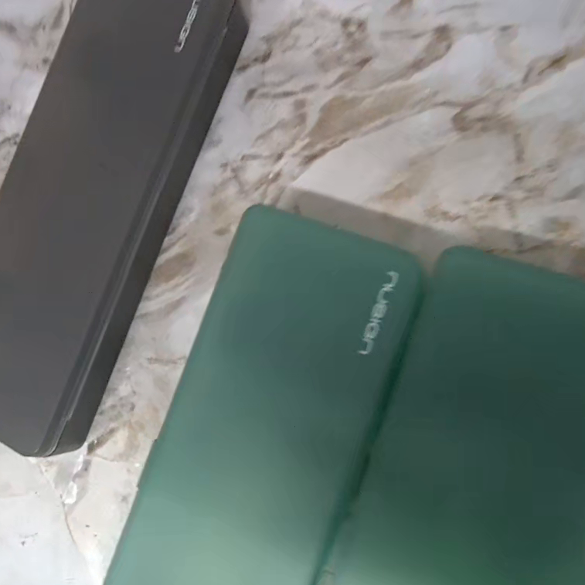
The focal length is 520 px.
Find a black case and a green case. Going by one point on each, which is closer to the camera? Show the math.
Black case: pixel (30, 341), depth: about 20.9 cm
Green case: pixel (251, 477), depth: about 17.4 cm
Depths: 17.4 < 20.9
Closer: green case
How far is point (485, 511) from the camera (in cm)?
15.3
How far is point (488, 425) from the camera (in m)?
0.16
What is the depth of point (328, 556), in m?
0.16
